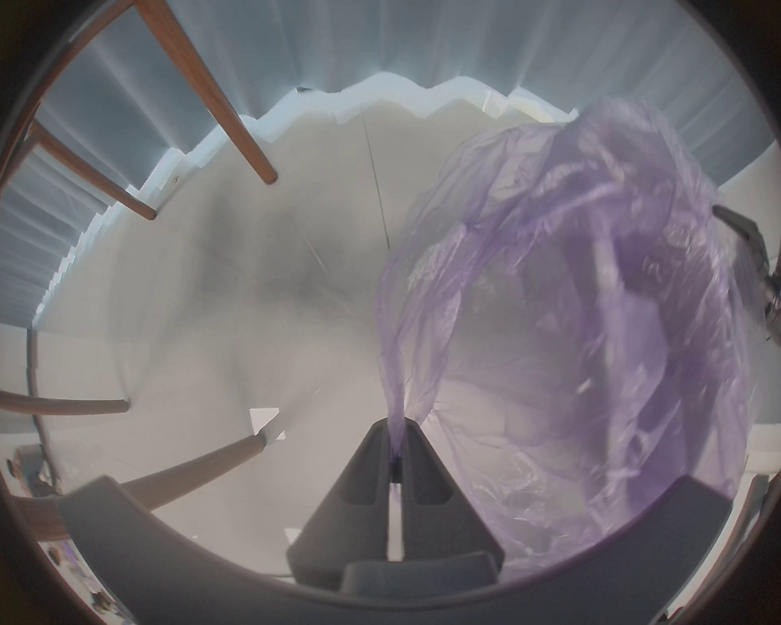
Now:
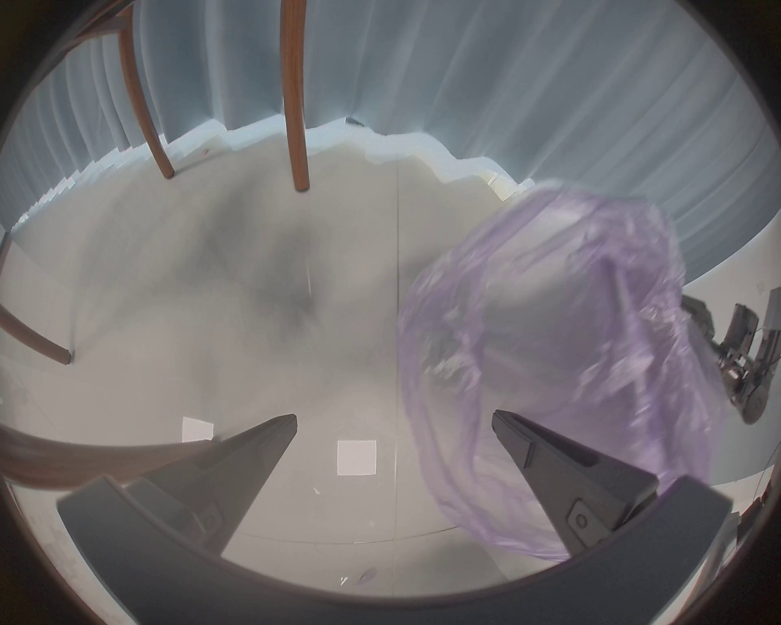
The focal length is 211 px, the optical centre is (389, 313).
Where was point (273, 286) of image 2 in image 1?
[272, 284]
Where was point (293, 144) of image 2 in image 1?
[242, 146]
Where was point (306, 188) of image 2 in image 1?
[275, 178]
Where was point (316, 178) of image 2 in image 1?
[282, 164]
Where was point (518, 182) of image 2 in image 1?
[506, 94]
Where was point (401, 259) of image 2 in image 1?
[388, 217]
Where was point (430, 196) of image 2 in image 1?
[407, 138]
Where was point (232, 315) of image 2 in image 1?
[246, 321]
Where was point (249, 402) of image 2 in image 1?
[280, 392]
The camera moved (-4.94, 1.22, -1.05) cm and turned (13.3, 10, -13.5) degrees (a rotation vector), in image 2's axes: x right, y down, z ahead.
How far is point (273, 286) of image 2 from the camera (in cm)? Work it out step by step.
Same point in image 1: (272, 284)
Lens distortion: too large to triangulate
Depth ≈ 26.3 cm
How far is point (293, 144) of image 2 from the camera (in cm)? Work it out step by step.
Same point in image 1: (242, 146)
Lens distortion: too large to triangulate
Depth ≈ 25.0 cm
